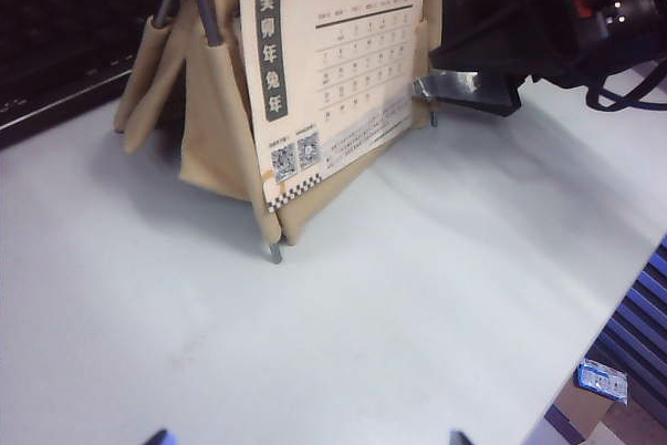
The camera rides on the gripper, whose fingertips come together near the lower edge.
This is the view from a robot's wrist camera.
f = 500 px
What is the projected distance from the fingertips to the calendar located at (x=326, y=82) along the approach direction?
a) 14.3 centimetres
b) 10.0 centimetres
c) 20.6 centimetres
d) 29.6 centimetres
c) 20.6 centimetres
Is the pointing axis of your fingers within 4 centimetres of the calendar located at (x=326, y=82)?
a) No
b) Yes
b) Yes
